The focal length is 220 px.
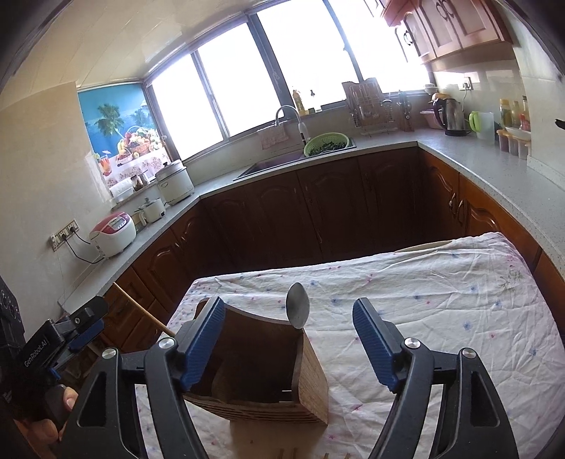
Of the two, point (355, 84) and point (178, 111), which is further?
point (178, 111)

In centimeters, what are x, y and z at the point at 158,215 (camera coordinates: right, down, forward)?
(-86.1, -17.7, 126.9)

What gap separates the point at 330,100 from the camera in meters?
1.480

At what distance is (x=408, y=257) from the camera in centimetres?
36.8

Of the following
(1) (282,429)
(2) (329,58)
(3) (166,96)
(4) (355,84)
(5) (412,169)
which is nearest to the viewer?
(1) (282,429)

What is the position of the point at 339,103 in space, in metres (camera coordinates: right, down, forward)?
(0.399, -1.064, 1.386)

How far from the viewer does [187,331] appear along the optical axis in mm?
82

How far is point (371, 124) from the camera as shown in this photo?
1.235 metres

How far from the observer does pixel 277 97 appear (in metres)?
1.578

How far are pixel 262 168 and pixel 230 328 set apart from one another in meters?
1.528

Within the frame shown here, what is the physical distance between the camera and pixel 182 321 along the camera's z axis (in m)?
0.437

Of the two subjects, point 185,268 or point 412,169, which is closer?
point 412,169

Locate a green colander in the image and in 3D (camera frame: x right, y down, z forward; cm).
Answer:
(326, 139), at (26.6, -69.7, 134.0)

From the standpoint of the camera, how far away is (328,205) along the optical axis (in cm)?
125.6

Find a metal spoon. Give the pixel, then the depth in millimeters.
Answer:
[297, 311], 160 millimeters

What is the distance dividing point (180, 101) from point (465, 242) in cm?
247.2

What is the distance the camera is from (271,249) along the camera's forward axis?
5.062ft

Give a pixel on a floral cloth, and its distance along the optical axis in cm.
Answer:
(441,300), 26.9 cm

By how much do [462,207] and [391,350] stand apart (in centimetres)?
81.2

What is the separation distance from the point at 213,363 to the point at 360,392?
0.590 ft

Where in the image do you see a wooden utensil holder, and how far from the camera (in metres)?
(304, 385), 0.143 metres
